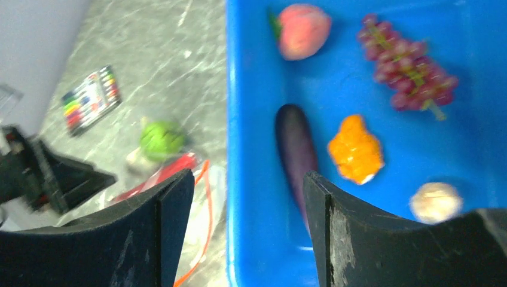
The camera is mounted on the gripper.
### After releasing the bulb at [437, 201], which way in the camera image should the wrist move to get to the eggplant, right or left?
left

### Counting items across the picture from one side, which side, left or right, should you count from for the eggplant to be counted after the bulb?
right

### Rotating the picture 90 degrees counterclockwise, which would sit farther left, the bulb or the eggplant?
the eggplant

